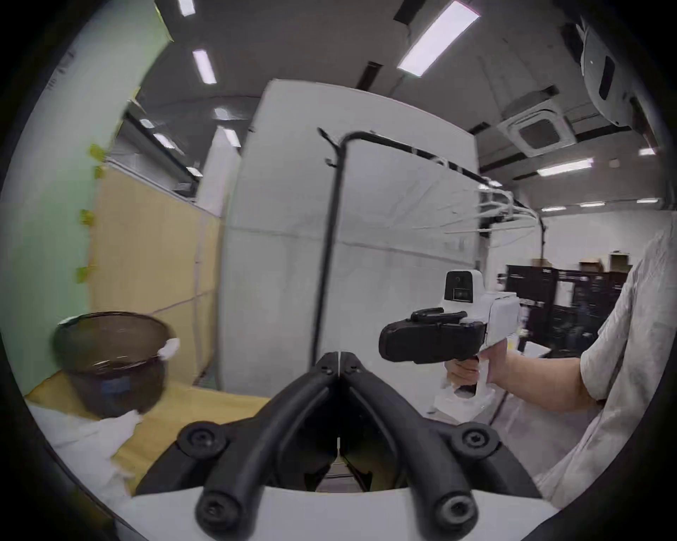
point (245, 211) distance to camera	0.687 meters
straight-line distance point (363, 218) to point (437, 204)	0.387 meters
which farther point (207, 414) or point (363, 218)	Point (363, 218)
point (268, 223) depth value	0.717 meters
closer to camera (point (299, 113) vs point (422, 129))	Point (299, 113)
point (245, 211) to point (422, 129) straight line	0.923 meters
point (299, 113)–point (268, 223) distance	0.516 meters
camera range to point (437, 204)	0.846 meters
